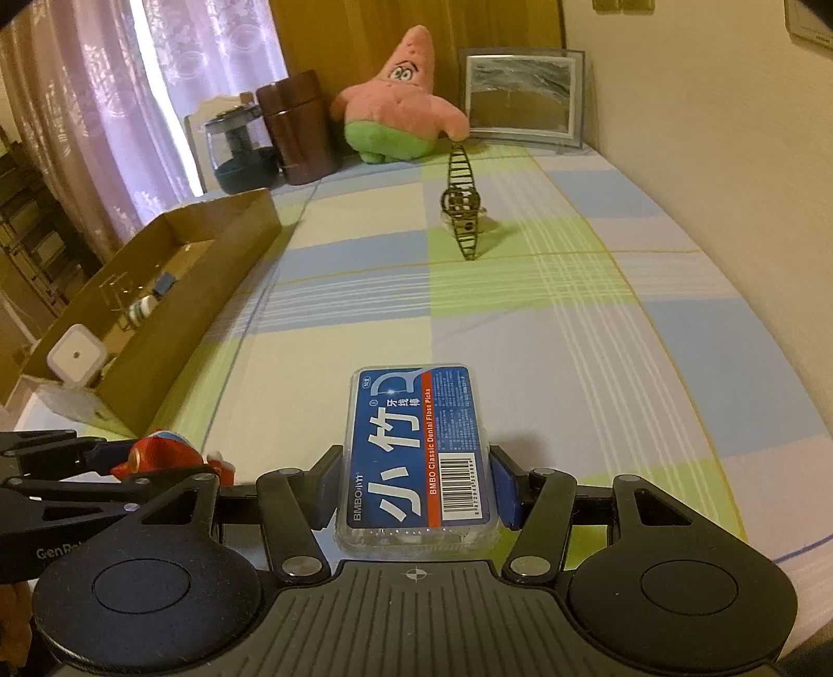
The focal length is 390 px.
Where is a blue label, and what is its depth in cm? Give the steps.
Pixel: (415, 459)
Edge pixels: (352, 449), (480, 445)
Apparent span = √((480 - 352)² + (449 - 445)²) = 128 px
Real span ≈ 4.2 cm
Distance from the camera = focal length × real span / apparent span = 390 × 4.2 / 128 = 12.8 cm
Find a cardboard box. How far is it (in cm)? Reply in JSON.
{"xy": [215, 264], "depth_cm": 35.8}
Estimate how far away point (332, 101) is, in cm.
56.3
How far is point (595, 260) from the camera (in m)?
0.323
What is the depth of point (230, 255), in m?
0.382
